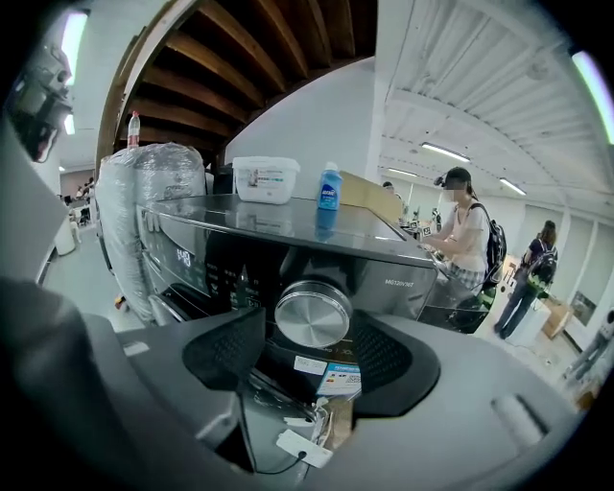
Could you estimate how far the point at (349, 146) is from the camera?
126.4 cm

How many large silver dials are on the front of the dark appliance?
Just one.

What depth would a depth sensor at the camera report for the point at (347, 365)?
13.6 cm

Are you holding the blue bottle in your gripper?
No, the blue bottle is standing on top of the appliance.

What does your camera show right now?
A dark appliance with a silver dial stands in front of my gripper, with a white tub and a blue bottle on top, in a bright room with people and a wooden staircase overhead.

